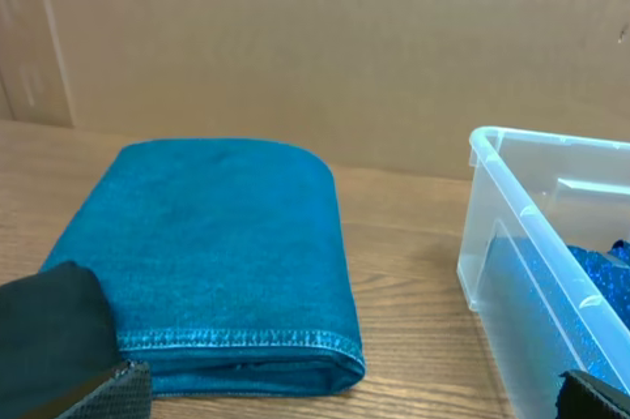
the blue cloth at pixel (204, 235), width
20.4 centimeters
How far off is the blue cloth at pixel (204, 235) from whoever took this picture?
32.0 centimeters
